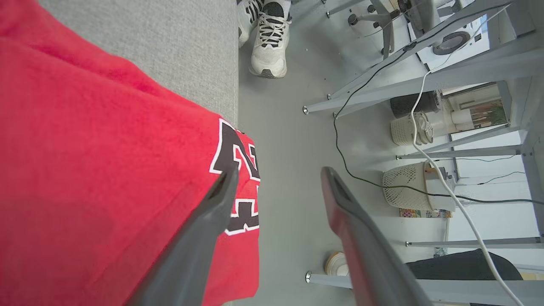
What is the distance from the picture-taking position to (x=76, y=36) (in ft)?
0.348

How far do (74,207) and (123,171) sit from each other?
0.028 metres

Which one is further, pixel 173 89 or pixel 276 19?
pixel 276 19

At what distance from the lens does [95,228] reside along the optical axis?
11.0cm

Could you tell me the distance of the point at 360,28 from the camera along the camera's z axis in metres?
1.673

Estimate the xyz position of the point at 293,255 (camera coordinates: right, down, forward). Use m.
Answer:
(0.086, 0.390, 0.778)

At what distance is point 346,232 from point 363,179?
1369 mm

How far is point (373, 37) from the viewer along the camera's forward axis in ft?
5.867

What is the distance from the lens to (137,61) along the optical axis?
14.5 cm

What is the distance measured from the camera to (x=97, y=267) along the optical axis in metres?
0.109

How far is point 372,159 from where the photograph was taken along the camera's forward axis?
144.4cm

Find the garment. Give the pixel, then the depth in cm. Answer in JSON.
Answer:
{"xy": [85, 170], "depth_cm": 10.7}

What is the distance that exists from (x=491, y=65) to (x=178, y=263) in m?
0.758

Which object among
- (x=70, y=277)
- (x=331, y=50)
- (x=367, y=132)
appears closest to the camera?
(x=70, y=277)

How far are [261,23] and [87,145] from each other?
24.44 inches

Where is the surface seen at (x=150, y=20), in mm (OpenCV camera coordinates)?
(-92, -101, 157)

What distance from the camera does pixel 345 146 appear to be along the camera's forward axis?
123.3cm

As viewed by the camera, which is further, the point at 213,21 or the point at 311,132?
the point at 311,132
